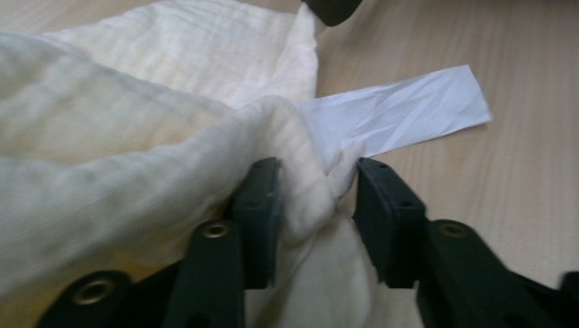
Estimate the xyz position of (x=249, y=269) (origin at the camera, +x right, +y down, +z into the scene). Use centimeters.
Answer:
(-1.0, 2.6, 7.3)

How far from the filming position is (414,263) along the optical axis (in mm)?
73

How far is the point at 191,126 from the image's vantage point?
0.113m

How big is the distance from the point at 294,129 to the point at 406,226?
5.4cm

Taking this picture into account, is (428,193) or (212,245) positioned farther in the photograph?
(428,193)

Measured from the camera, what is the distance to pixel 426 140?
0.447ft

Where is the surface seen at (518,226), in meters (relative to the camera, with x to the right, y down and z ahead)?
(0.092, 0.025, 0.118)

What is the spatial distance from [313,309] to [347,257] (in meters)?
0.024

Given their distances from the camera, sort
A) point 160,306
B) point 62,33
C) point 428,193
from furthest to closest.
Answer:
point 62,33 > point 428,193 > point 160,306

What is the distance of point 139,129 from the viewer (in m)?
0.108

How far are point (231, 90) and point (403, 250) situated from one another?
107 mm

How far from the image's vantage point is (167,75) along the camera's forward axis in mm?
143

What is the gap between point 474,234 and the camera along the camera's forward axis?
0.067 meters

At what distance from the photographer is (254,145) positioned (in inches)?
3.95

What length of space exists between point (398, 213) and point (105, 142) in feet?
0.317

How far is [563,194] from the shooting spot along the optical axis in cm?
12.7

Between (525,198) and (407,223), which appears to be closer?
(407,223)
